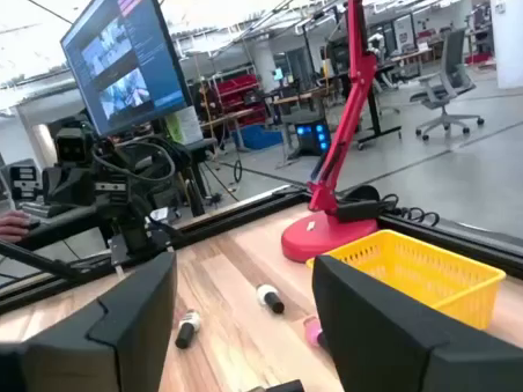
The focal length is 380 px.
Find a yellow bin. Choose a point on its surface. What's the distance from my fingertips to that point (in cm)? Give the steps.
Where the fingertips would meet: pixel (246, 270), depth ≈ 10.9 cm
Yellow bin: pixel (449, 282), depth ≈ 37.2 cm
Ahead = object depth - fingertip depth = 37.2 - 10.9 = 26.3 cm
Right of the fingertips ≈ 22.7 cm
Down from the fingertips ≈ 5.7 cm
Distance = √(ahead² + right² + down²) = √(26.3² + 22.7² + 5.7²) = 35.2 cm
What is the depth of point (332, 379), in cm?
33.2
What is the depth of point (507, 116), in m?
3.931
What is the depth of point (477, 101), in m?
4.796
